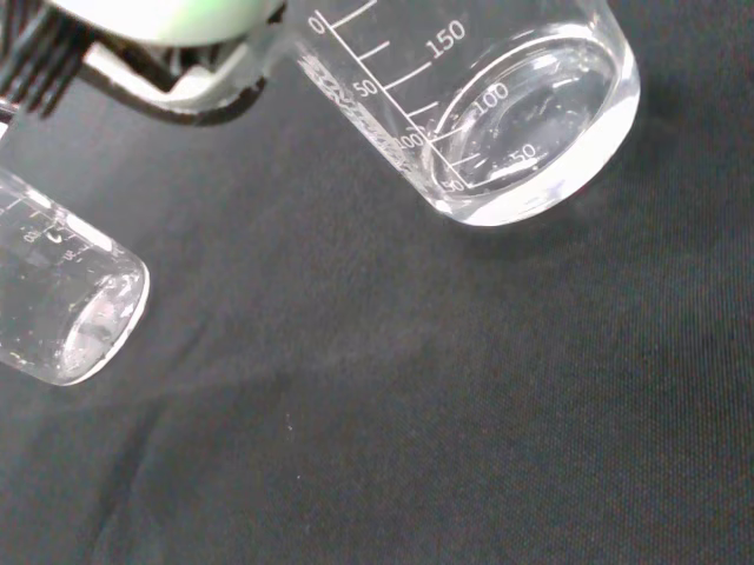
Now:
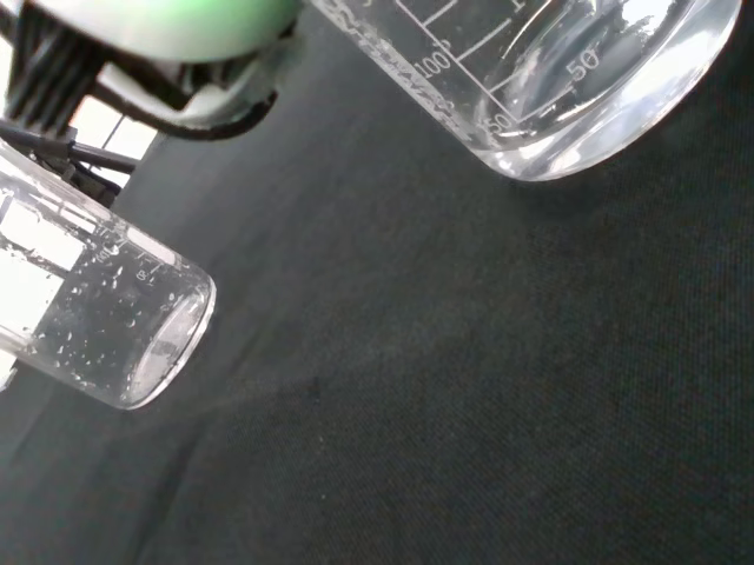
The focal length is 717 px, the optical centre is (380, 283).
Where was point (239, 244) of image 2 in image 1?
[170, 229]
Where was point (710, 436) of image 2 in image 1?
[610, 444]
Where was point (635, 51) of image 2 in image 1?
[561, 142]
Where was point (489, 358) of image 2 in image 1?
[441, 371]
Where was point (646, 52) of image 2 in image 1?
[568, 143]
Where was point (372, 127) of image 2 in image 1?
[309, 136]
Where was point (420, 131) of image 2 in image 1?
[359, 152]
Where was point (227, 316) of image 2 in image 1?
[165, 303]
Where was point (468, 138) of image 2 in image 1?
[424, 189]
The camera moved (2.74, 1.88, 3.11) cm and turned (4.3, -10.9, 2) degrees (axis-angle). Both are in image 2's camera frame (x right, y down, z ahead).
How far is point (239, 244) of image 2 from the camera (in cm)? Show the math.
Same point in image 1: (170, 229)
Lens distortion: small
With the camera's turn undone = (170, 229) rotated by (-4.3, 10.9, -2) degrees = (312, 289)
Disparity in x = 312 - 239 = 73 px
Pixels from centre = 312 - 380 = -68 px
Depth = (focal length * move right - pixels from centre * move ahead) / disparity = (717 * 2.74 - (-68) * 3.11) / 73 = (1964.58 - (-211.48)) / 73 = 2176.06 / 73 = 29.8 cm
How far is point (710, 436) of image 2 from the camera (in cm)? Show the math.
Same point in image 1: (610, 444)
Lens distortion: small
With the camera's turn undone = (610, 444) rotated by (-4.3, 10.9, -2) degrees = (787, 507)
Disparity in x = 787 - 710 = 77 px
Pixels from centre = 787 - 380 = 407 px
Depth = (focal length * move right - pixels from centre * move ahead) / disparity = (717 * 2.74 - 407 * 3.11) / 77 = (1964.58 - 1265.77) / 77 = 698.81 / 77 = 9.1 cm
